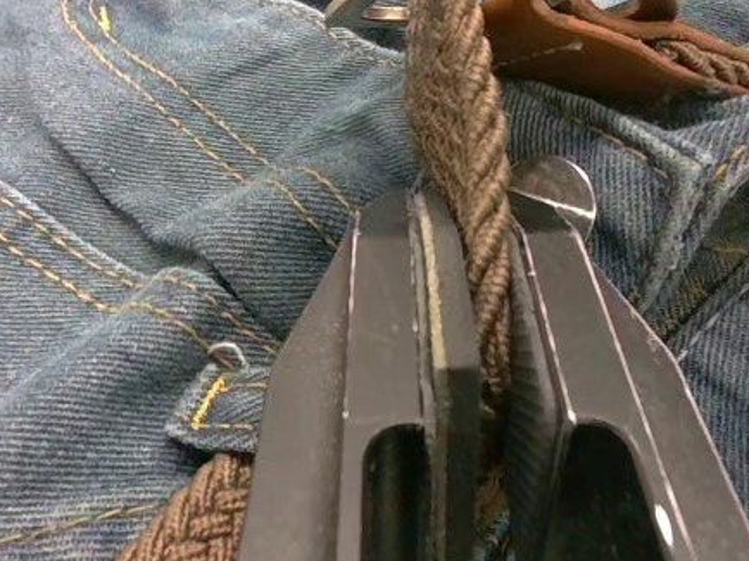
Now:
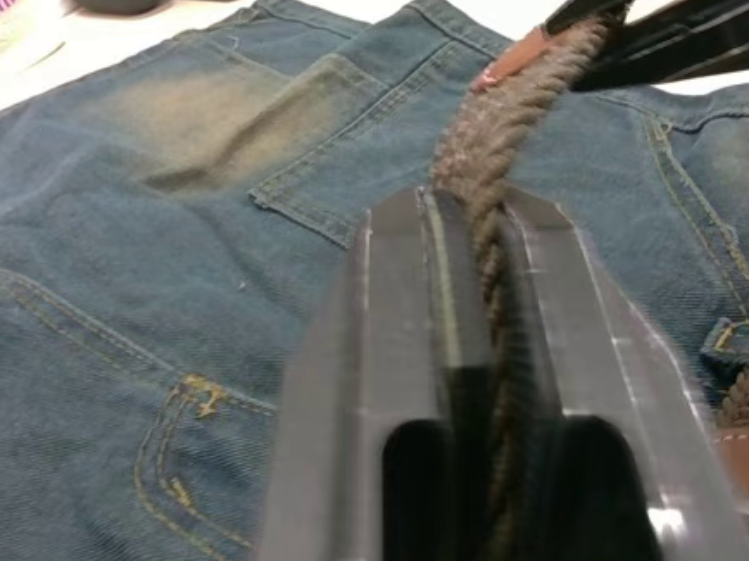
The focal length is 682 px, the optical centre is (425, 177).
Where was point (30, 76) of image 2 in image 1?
out of view
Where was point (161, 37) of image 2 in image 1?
out of view
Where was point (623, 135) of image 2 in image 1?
out of view
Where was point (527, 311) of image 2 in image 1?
on the gripper
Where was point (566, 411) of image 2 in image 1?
on the gripper
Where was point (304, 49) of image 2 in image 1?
out of view
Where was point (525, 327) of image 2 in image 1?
on the gripper
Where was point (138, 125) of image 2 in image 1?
out of view
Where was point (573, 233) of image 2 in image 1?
on the gripper
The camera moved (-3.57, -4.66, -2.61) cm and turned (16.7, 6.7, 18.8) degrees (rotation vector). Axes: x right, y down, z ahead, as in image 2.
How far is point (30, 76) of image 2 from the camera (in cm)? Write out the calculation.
Match in image 1: out of view, so can't triangulate
Depth: about 47.6 cm
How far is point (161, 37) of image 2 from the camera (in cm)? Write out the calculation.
Match in image 1: out of view, so can't triangulate
Depth: about 51.6 cm
